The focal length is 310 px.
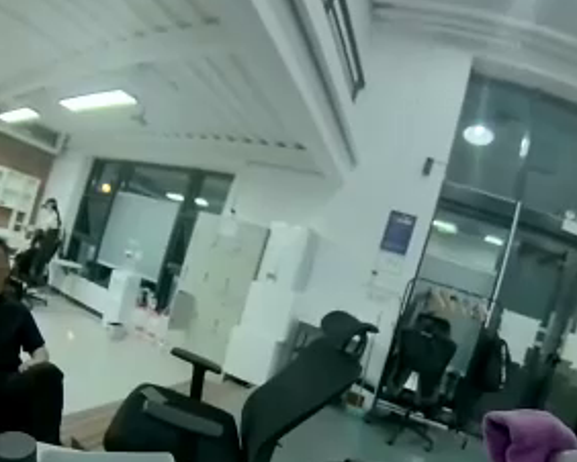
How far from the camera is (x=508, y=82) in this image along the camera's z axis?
351.5cm

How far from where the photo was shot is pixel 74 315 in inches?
153.42

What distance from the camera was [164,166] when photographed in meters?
4.90

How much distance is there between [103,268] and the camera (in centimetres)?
473.2

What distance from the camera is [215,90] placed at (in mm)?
3026

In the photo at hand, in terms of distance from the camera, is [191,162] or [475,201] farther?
[191,162]

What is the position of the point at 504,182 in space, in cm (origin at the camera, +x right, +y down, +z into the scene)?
(245.7, -68.1, 316.7)

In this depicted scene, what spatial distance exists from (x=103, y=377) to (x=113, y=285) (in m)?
1.84

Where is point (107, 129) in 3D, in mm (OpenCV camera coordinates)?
(-2880, -1708, 4837)

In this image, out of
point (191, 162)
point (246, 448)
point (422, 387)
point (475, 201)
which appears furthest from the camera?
point (191, 162)

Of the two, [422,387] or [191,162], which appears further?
[191,162]

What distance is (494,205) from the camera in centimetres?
309.7

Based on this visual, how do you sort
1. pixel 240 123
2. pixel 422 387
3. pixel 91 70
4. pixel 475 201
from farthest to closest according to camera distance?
pixel 240 123 → pixel 475 201 → pixel 91 70 → pixel 422 387

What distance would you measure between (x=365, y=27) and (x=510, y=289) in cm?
354.9

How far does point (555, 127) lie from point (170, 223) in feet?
17.62

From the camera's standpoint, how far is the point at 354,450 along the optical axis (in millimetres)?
1878

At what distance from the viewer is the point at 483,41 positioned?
10.940 ft

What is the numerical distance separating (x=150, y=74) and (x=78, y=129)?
3.04 m

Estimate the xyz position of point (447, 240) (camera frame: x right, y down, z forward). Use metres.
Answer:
(1.720, 0.043, 3.147)

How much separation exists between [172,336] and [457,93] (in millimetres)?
4324

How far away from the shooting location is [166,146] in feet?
15.26

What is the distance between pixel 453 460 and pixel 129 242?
512.0 centimetres

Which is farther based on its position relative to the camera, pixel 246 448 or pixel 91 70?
pixel 91 70
